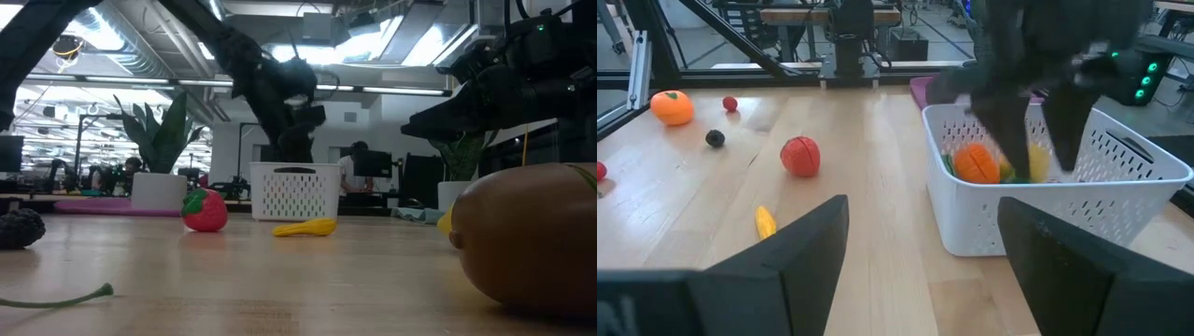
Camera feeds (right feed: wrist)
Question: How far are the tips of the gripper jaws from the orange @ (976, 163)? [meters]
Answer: 0.220

